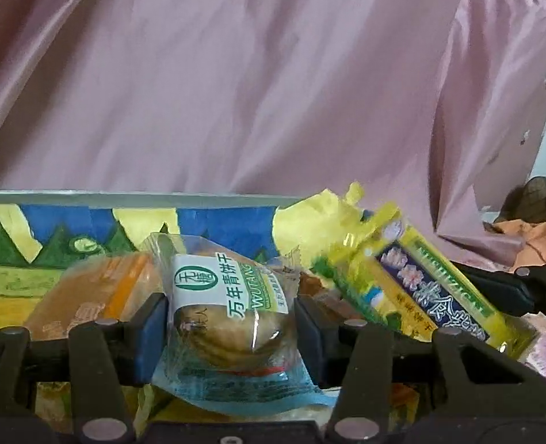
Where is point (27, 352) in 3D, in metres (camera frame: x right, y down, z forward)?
(-0.052, 0.029, 0.079)

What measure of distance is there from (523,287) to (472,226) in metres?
0.51

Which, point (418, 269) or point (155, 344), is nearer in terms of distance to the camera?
point (155, 344)

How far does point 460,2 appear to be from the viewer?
21.21 inches

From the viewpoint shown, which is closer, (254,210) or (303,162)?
(254,210)

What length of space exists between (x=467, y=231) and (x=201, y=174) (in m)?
0.44

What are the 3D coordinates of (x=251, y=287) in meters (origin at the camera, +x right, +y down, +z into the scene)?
(-0.007, 0.022, 0.144)

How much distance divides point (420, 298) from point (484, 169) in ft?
2.27

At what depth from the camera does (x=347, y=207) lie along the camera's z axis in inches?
16.02

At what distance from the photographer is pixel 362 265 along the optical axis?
0.20m

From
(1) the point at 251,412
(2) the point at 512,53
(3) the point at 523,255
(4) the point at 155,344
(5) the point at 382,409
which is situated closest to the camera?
(5) the point at 382,409

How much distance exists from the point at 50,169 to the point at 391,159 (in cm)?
41.8

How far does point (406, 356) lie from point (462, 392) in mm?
25

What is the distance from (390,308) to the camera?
187mm

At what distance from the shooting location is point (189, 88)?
0.35m

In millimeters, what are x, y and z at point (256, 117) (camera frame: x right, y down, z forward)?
(-14, -94, 381)

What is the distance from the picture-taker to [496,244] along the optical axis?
557mm

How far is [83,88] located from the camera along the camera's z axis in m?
0.32

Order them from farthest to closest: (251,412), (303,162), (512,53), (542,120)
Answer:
(542,120) → (512,53) → (303,162) → (251,412)

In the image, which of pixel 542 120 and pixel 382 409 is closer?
pixel 382 409

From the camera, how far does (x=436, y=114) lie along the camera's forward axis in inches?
23.38

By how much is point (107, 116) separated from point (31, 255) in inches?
5.39

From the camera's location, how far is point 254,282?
5.79 inches
